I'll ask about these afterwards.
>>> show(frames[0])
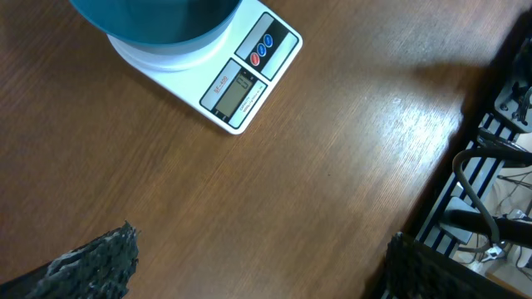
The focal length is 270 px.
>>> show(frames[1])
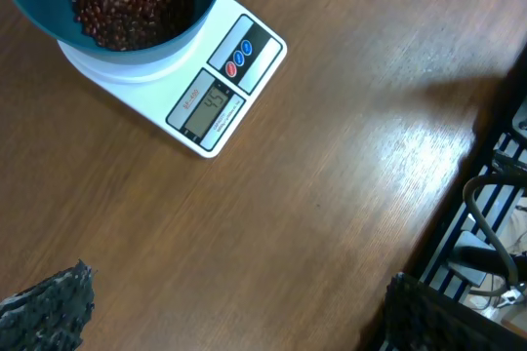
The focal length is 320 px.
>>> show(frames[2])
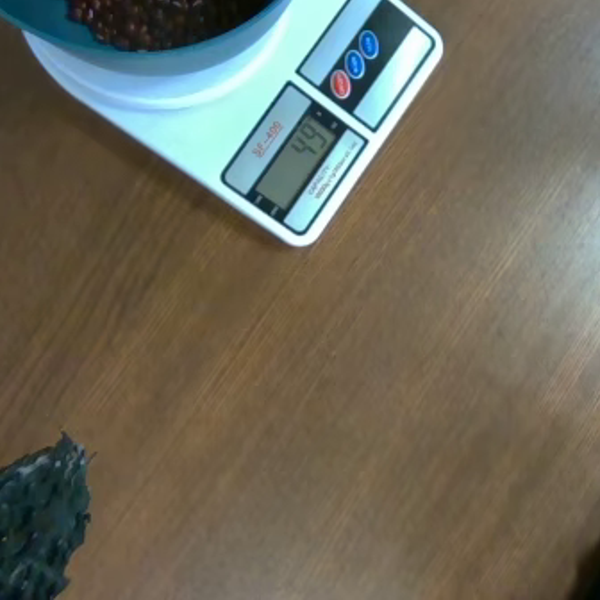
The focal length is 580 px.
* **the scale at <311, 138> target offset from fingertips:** Left: 1.2 inches, up: 0.0 inches and forward: 10.0 inches
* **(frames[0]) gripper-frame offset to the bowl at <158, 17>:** Left: 4.7 inches, up: 2.9 inches and forward: 10.1 inches
